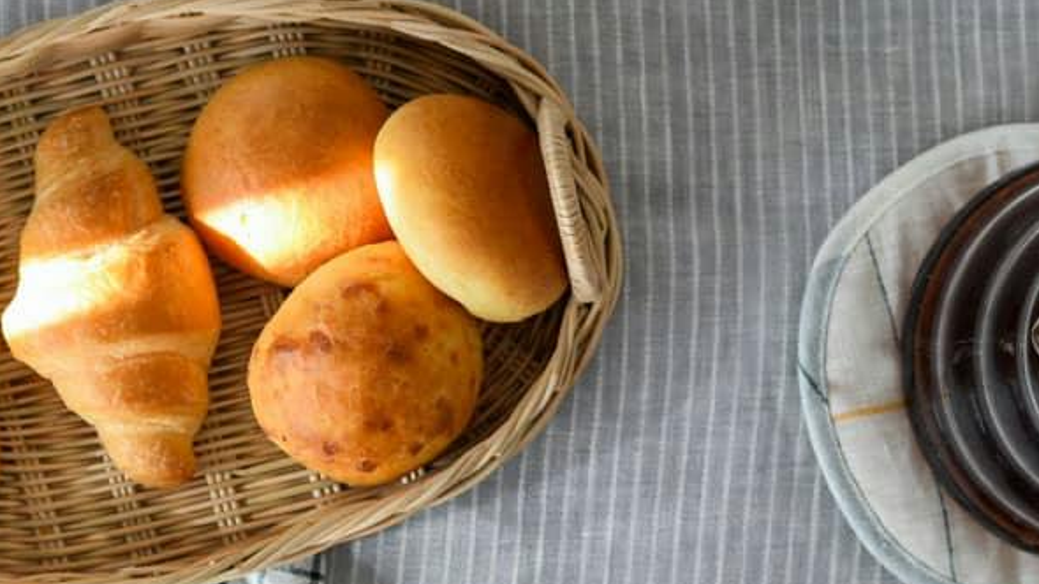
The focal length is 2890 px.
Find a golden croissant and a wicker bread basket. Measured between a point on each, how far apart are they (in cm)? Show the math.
Golden croissant: at (113, 301), depth ≈ 84.9 cm
Wicker bread basket: at (46, 445), depth ≈ 89.7 cm
Difference in the image plane ≈ 5.0 cm
Depth difference = 89.7 - 84.9 = 4.8 cm
Straight-line distance = √(difference in the image plane² + depth difference²) = √(5.0² + 4.8²) = 6.9 cm
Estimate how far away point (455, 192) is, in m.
0.83
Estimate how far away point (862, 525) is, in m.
0.88
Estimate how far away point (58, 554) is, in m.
0.89
